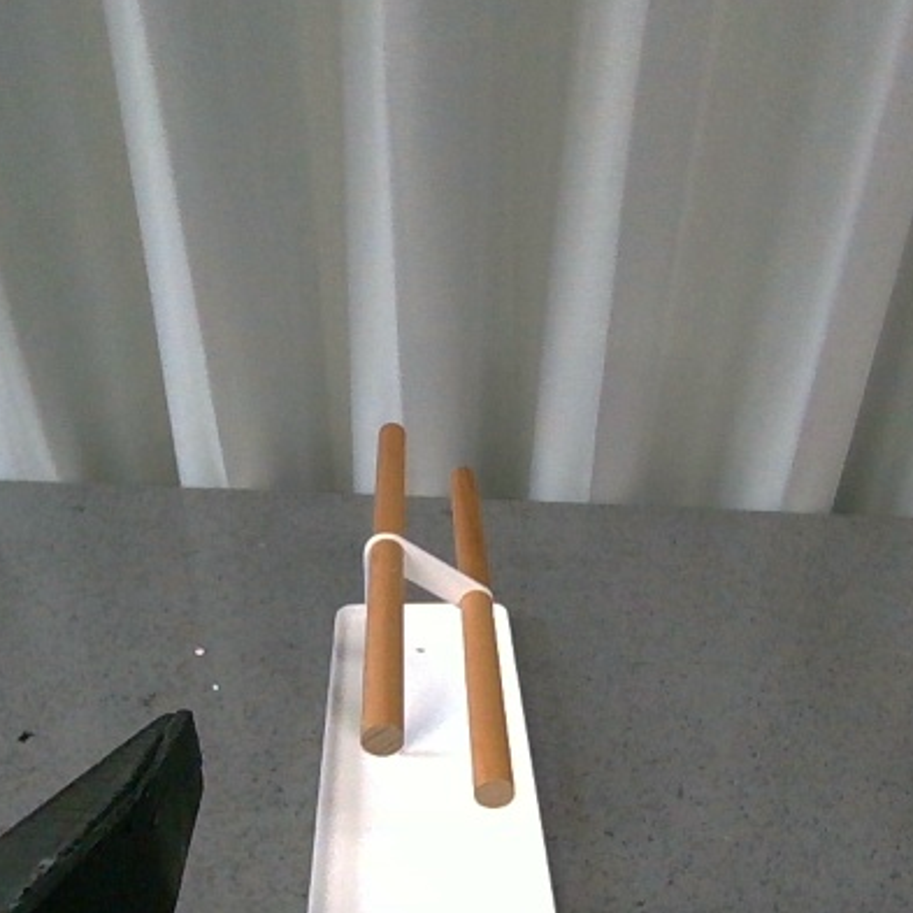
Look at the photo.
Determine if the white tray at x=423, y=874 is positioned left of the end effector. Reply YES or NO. YES
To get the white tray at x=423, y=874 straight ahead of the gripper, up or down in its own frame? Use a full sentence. In the tool frame, the vertical direction toward the white tray at x=423, y=874 is down.
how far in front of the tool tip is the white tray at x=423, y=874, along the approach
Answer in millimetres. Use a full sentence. Counting only the direction the gripper points, the white tray at x=423, y=874 is ahead of the jaw tips by 213mm.
